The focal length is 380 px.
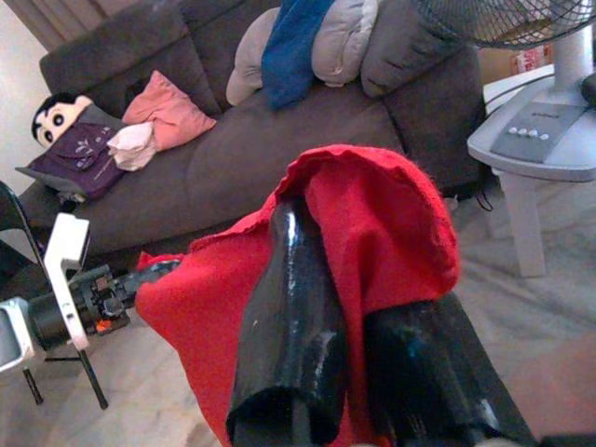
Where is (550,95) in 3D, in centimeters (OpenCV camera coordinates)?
(47.3, -22.7, 68.5)

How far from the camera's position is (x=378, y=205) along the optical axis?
2.50 inches

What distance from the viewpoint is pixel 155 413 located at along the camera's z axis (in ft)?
3.650

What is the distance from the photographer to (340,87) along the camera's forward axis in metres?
1.060

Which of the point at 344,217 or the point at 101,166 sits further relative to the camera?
the point at 101,166

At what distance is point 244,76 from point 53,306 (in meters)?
1.196

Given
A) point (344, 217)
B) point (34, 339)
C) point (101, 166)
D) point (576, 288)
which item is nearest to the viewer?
point (344, 217)

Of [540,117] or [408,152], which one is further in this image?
[408,152]

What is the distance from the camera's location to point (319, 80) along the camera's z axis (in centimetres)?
112.7

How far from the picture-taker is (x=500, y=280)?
92.1 cm

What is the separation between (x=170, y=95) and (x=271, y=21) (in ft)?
1.614

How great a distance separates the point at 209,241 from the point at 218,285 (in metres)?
0.017

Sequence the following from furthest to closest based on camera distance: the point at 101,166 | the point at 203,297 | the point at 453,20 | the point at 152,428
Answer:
the point at 101,166
the point at 152,428
the point at 453,20
the point at 203,297

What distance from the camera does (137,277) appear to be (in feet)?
1.144

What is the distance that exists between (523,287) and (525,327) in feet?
0.333

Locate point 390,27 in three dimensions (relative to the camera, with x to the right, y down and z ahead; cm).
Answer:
(22.5, -45.6, 88.8)

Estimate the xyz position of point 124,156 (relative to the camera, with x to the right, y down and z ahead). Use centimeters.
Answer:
(-64.5, -22.8, 139.3)

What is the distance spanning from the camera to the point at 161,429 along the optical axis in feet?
3.468

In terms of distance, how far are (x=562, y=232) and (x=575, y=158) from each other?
0.411 metres

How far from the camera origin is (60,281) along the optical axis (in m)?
0.332

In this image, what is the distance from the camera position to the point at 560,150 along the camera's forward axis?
0.617 metres

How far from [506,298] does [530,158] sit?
1.304ft

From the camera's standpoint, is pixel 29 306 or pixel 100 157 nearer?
pixel 29 306
